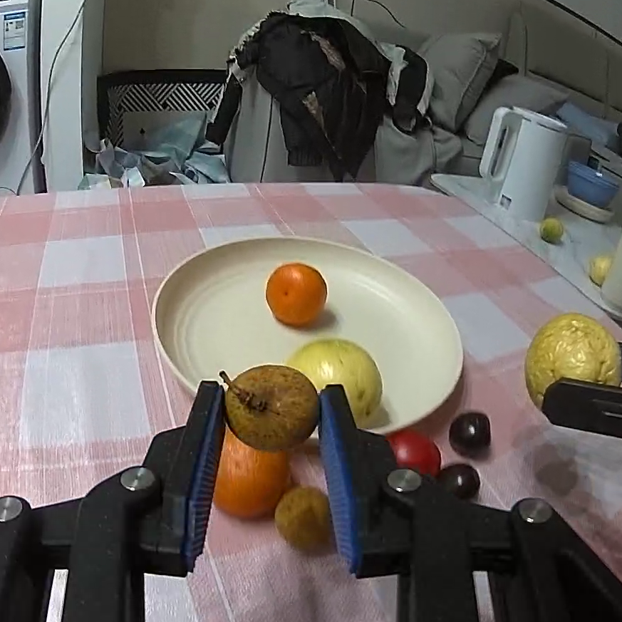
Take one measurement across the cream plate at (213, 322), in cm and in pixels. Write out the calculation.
True size ≈ 20.1 cm
Opposite edges: (157, 294), (462, 360)
Size in the image = sqrt((462 - 157)^2 + (360 - 294)^2) = 312 px
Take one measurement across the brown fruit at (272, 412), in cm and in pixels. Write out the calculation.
True size ≈ 2.4 cm
Opposite edges: (266, 365), (278, 451)
Size in the image = sqrt((278 - 266)^2 + (451 - 365)^2) = 87 px
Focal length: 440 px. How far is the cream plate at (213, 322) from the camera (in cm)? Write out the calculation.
Distance = focal length * true size / size in the image = 440 * 20.1 / 312 = 28.3 cm
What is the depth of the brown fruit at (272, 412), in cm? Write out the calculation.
Distance = focal length * true size / size in the image = 440 * 2.4 / 87 = 12.1 cm
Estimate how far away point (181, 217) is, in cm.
43.8
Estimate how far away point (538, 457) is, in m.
0.217
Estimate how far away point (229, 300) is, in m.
0.316
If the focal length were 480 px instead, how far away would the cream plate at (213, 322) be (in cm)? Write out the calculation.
Distance = focal length * true size / size in the image = 480 * 20.1 / 312 = 30.9 cm
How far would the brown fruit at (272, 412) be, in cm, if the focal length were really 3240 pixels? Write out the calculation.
Distance = focal length * true size / size in the image = 3240 * 2.4 / 87 = 89.4 cm
